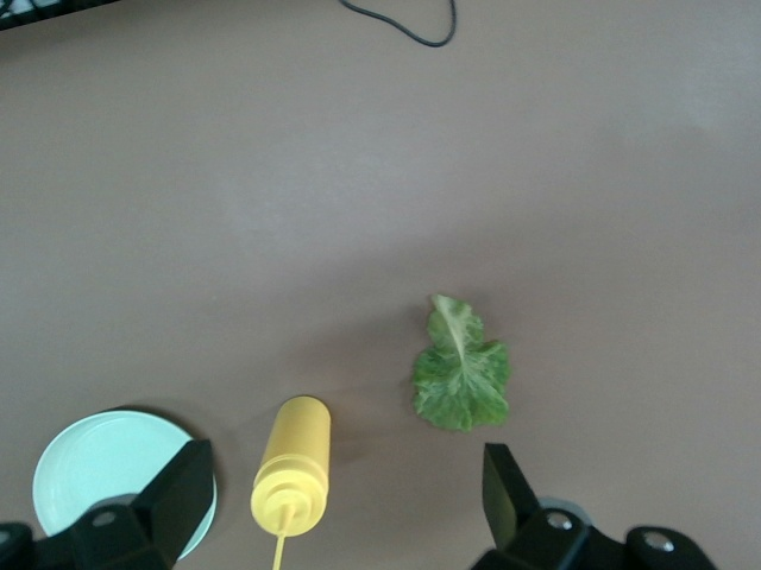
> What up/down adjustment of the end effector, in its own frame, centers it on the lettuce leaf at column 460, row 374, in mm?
82 mm down
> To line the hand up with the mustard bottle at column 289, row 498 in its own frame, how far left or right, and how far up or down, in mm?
63 mm left, 135 mm down
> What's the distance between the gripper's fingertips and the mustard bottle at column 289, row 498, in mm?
245 mm
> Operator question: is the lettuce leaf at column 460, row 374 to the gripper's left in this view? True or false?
false
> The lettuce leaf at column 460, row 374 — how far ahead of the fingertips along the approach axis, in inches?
13.9 in
